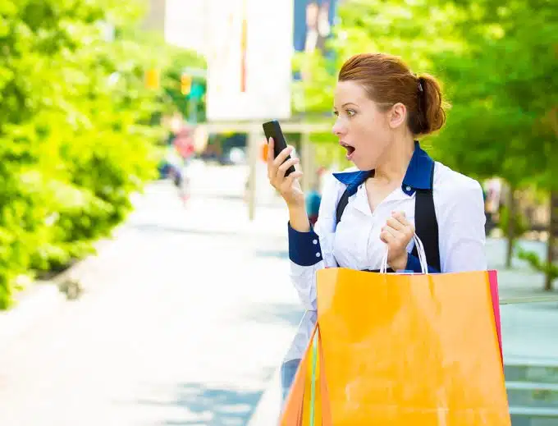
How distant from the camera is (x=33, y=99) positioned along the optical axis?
1375cm

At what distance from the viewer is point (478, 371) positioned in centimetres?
288

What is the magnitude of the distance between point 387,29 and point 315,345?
91.0ft

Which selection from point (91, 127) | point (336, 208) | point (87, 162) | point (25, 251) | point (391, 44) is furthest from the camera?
point (391, 44)

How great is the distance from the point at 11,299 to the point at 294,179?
9399 millimetres

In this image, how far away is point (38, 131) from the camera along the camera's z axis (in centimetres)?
1425

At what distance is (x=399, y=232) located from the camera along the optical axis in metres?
3.05

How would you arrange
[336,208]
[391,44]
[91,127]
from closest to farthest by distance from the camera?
[336,208], [91,127], [391,44]

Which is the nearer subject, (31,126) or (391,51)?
(31,126)

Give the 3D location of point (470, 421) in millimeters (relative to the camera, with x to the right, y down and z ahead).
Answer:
(425, 462, 2842)

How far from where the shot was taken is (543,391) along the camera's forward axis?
5.68 meters

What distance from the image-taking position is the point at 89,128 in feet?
52.1

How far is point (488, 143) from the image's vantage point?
57.1ft

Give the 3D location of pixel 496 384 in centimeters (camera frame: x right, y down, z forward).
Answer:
(49, 39, 289)

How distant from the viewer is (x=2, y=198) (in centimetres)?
1255

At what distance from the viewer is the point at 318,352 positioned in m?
2.92

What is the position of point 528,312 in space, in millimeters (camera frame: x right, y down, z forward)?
(1137, 453, 5852)

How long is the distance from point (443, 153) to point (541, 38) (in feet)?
9.98

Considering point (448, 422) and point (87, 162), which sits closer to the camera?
point (448, 422)

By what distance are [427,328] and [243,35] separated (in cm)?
4526

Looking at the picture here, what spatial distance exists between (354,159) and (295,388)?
622mm

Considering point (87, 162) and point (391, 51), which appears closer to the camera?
point (87, 162)

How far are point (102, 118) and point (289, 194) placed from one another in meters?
18.2
